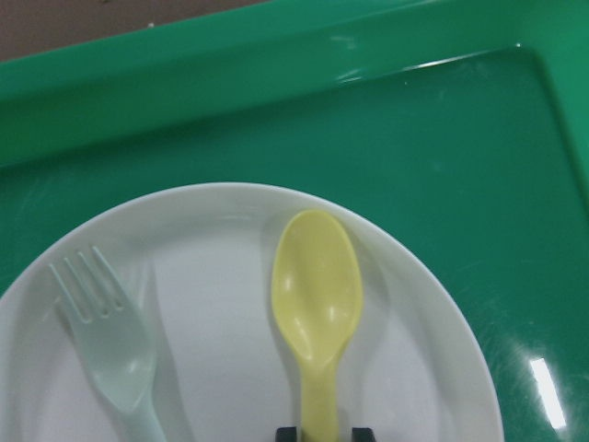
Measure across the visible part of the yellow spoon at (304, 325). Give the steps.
Real span: about 3.0 cm
Edge pixels: (276, 325), (357, 325)
Span in the image = 357 - 276 = 81 px
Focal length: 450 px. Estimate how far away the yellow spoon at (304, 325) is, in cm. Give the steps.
Distance from the camera = focal length * real span / span in the image = 450 * 3.0 / 81 = 16.7 cm
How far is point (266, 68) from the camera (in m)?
0.17
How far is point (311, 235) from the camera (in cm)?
16.8
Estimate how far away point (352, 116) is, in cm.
18.9
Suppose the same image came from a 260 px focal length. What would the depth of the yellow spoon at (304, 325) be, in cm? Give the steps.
Distance from the camera = focal length * real span / span in the image = 260 * 3.0 / 81 = 9.6 cm
